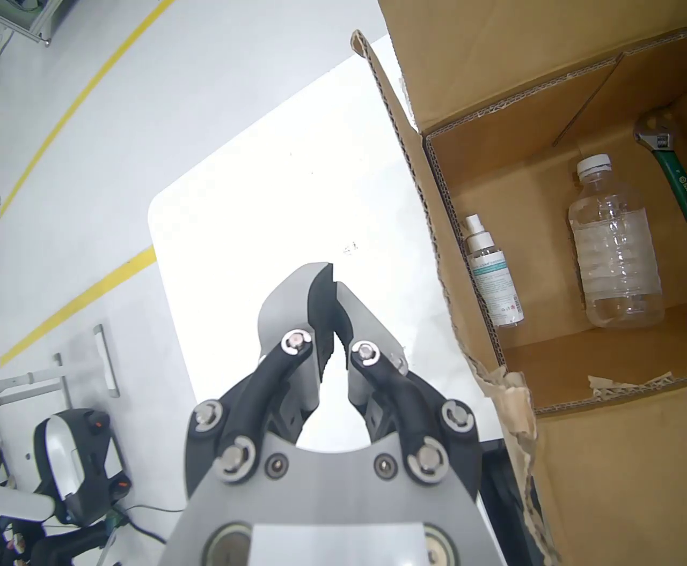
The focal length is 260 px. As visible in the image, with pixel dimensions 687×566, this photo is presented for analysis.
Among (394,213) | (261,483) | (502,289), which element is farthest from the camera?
(394,213)

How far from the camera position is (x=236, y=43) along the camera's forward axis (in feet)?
3.87

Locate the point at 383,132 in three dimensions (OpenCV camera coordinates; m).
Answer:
(0.073, -0.227, 0.374)

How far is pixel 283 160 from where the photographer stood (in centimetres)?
43.2

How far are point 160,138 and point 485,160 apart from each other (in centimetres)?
172.5

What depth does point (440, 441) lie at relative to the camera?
0.217 feet

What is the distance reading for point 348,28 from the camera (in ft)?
3.24

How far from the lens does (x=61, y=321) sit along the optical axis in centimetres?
179.7

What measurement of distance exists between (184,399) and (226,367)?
1161mm

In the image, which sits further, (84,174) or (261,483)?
(84,174)

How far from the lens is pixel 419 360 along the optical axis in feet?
1.19

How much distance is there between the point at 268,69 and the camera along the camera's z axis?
112.2 cm

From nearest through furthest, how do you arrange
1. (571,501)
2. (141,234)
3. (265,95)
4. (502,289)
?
1. (571,501)
2. (502,289)
3. (265,95)
4. (141,234)

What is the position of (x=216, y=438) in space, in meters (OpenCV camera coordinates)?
(-0.032, 0.041, 0.067)

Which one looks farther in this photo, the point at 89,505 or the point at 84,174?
the point at 84,174

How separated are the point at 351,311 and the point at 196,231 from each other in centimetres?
49.9

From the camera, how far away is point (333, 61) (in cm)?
101.4

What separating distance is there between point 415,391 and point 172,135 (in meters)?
1.78

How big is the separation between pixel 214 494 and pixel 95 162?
7.798 ft

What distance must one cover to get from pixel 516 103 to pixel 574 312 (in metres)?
0.25

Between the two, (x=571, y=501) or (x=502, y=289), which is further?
(x=502, y=289)

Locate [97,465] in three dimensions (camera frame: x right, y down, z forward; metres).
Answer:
(-1.416, 1.080, 1.394)

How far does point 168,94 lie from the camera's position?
134.6cm
